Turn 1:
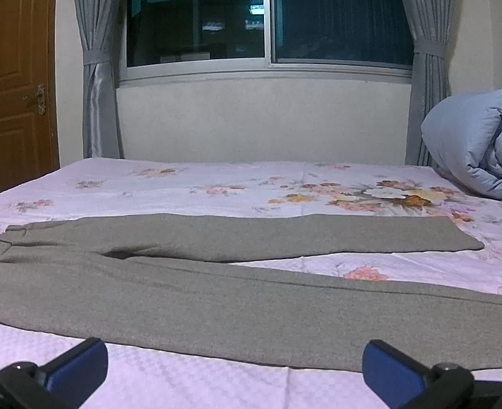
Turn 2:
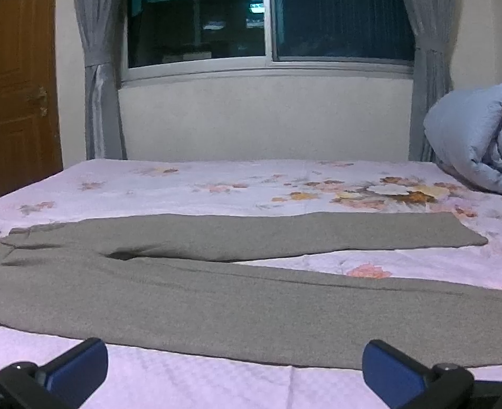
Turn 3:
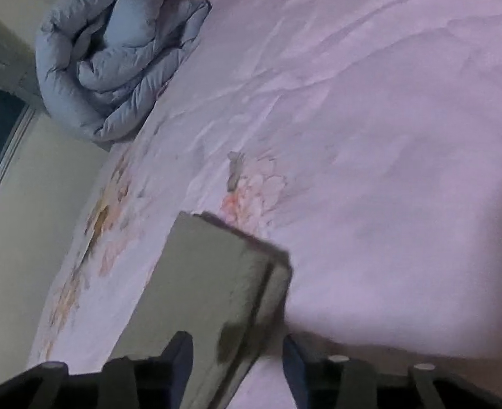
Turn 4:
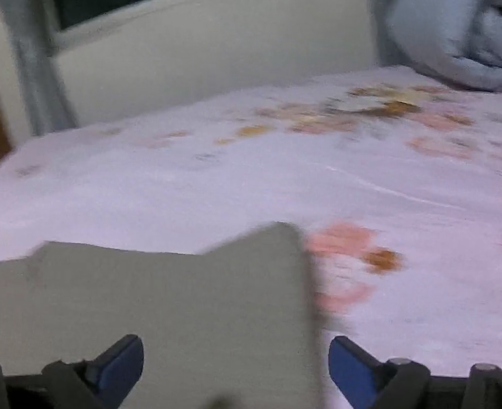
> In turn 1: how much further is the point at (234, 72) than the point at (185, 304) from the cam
The point at (234, 72) is farther by 1.57 meters.
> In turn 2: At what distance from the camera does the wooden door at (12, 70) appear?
2.05 meters or so.
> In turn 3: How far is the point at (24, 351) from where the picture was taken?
The depth is 1.59 meters.
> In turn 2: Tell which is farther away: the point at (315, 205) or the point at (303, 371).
The point at (315, 205) is farther.
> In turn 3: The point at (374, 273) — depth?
That's 0.13 meters.
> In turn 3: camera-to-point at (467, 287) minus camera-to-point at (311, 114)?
Estimated -0.13 meters.
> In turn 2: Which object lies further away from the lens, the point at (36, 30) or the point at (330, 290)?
Looks like the point at (36, 30).
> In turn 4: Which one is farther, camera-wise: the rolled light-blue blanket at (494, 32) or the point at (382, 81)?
I think the point at (382, 81).
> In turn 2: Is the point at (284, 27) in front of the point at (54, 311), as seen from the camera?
No.
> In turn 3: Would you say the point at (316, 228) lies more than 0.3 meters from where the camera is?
No.
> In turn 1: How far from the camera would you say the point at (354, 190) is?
Depth: 0.99 meters.
